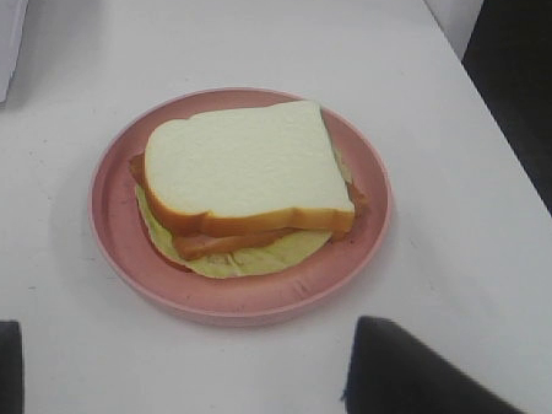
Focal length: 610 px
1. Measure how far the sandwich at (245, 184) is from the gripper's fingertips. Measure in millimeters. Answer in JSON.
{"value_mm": 284}
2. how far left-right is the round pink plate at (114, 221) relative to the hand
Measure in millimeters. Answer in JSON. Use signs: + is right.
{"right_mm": -44}
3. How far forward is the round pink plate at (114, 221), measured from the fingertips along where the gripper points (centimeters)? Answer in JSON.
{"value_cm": 30.4}
